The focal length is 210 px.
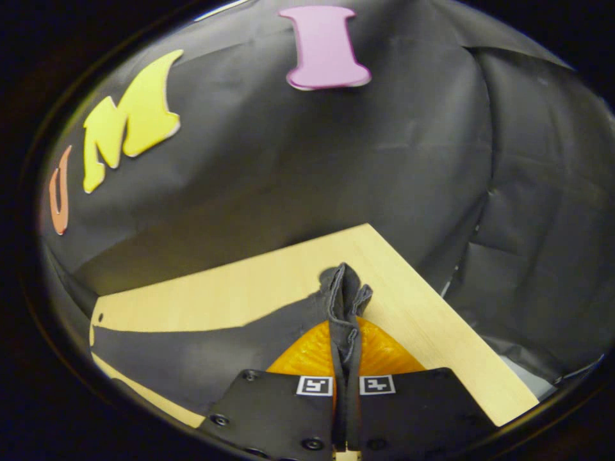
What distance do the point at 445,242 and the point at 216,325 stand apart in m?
0.73

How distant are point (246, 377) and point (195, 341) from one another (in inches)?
11.15

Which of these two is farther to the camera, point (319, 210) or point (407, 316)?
point (319, 210)

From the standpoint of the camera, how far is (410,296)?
0.945 ft

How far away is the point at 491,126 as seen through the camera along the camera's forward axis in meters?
0.38

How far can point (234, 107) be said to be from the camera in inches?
11.76

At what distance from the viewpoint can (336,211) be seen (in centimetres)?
47.4

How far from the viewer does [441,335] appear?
0.21m

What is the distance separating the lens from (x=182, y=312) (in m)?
0.36

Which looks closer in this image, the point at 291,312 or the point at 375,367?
the point at 375,367

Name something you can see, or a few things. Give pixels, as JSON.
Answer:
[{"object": "waist", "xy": [344, 301]}]

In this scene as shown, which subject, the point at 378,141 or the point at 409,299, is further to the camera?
the point at 378,141

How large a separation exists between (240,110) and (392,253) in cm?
43.9

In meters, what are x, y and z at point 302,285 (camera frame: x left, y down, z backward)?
(0.011, 0.116, -0.376)

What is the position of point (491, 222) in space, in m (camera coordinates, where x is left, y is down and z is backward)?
(-0.618, -0.037, -0.495)

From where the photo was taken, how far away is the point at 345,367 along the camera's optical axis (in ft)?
0.27

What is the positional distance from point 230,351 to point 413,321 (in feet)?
0.89

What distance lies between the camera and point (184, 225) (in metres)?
0.39
